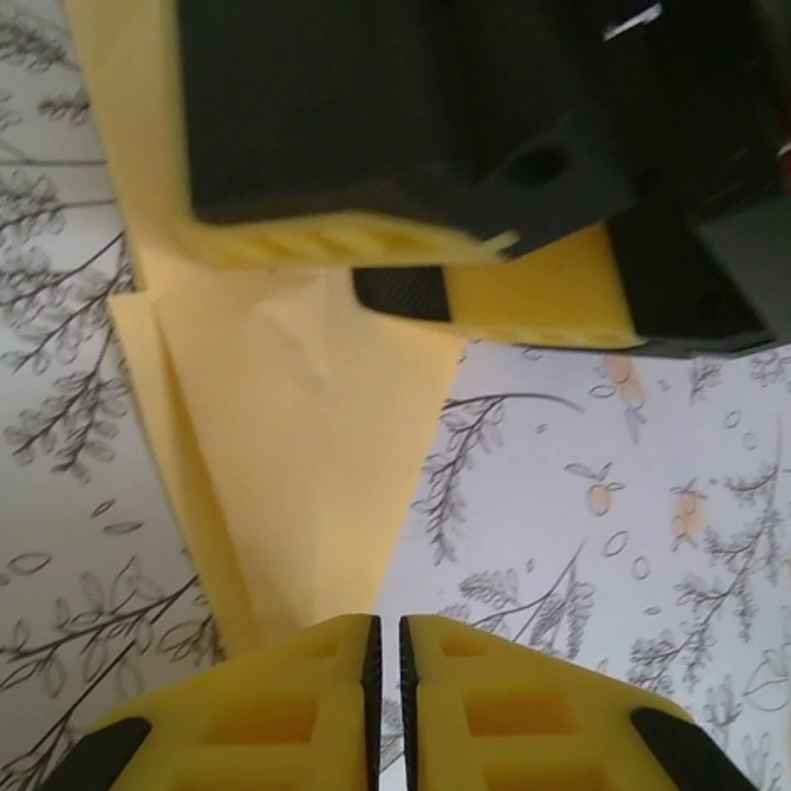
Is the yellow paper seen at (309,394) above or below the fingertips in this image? above
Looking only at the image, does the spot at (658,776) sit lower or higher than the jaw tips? lower
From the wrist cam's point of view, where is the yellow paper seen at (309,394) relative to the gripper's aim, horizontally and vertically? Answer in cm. left: 1.6 centimetres and up: 1.7 centimetres
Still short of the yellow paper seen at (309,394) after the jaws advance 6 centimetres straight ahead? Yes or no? no
